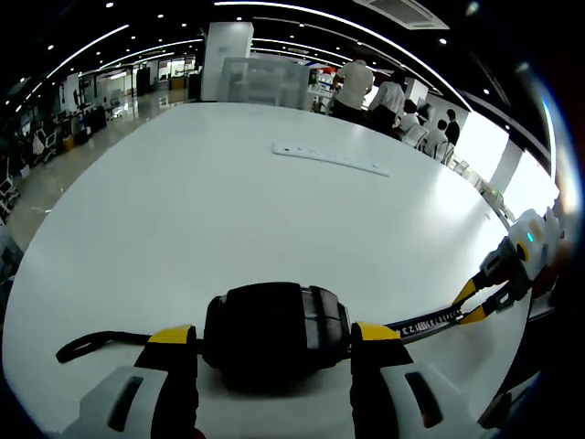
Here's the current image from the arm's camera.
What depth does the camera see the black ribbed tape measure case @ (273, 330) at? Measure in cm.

approximately 6.9 centimetres

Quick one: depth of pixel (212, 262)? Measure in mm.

approximately 177 millimetres

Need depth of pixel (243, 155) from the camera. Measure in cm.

approximately 32.9 centimetres

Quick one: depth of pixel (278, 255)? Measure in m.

approximately 0.195 metres

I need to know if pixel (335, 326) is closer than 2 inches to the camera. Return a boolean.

false

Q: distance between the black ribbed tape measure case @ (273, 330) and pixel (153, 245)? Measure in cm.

approximately 17.4 centimetres

